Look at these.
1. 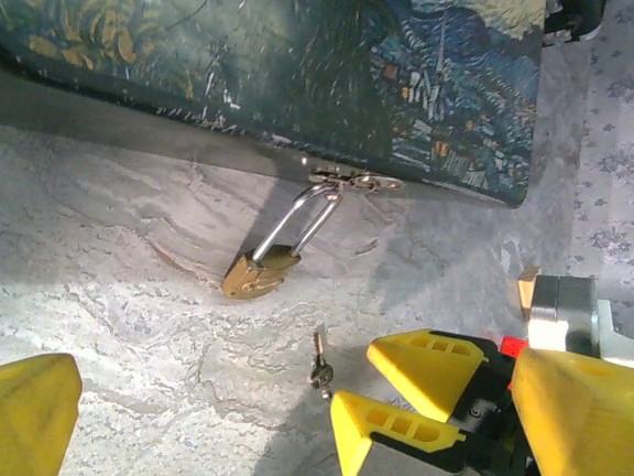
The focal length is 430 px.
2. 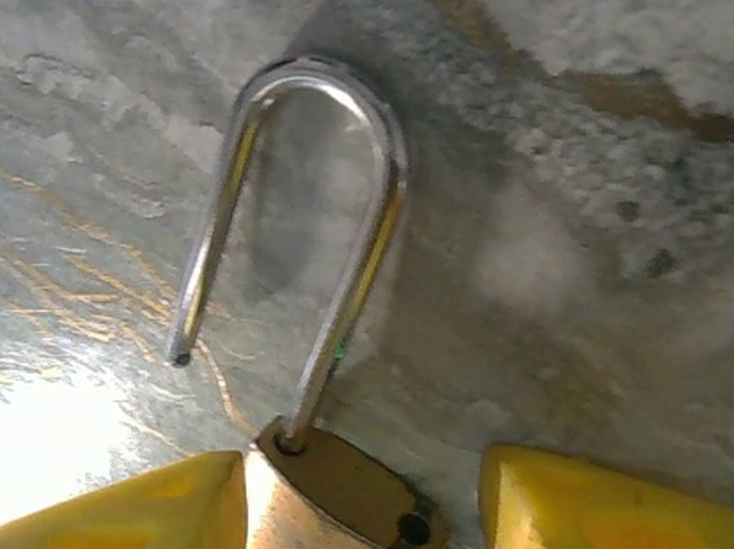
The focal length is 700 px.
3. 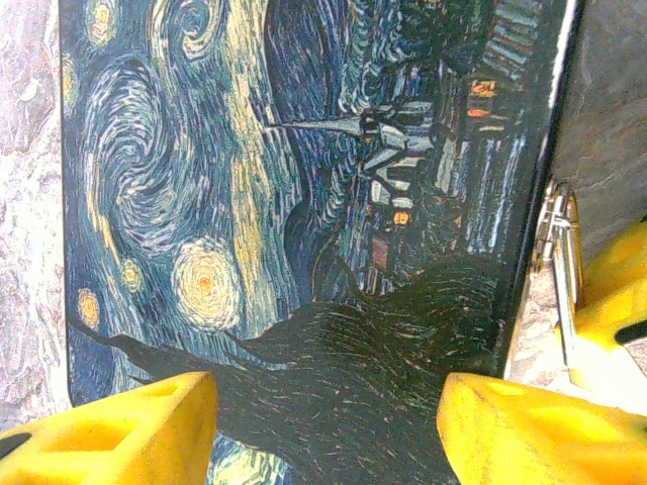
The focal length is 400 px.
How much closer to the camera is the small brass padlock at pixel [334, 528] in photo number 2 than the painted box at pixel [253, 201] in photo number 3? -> 25 mm
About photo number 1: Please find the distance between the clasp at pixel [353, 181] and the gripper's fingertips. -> 77 mm
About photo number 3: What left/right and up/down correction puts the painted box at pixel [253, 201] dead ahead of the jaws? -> 22 mm left; 32 mm up
